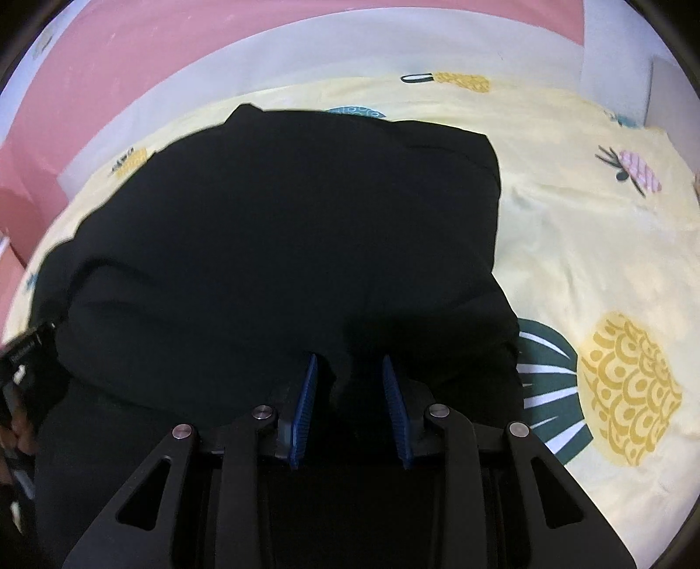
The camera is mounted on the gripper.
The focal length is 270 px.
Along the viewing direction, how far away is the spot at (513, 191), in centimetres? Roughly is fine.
19 centimetres
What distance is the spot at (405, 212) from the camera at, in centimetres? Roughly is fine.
13 centimetres
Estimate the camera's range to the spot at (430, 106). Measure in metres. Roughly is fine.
0.30 metres
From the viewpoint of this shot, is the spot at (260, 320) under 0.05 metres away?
no
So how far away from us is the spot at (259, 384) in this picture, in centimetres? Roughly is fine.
12 centimetres
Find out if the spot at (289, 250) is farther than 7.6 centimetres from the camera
yes
